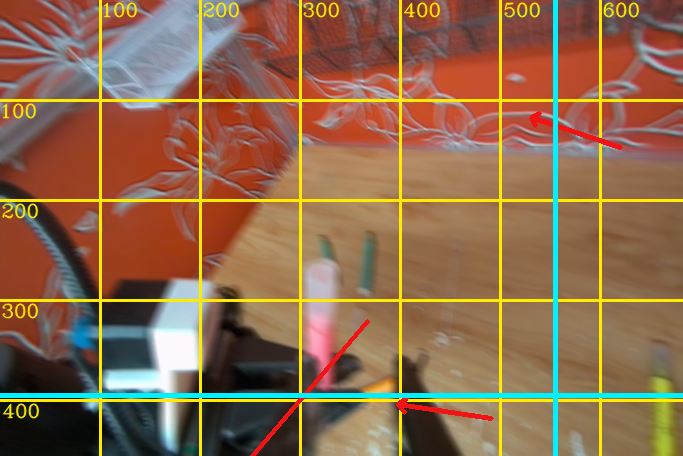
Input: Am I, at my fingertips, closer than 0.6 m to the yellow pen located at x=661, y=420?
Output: yep
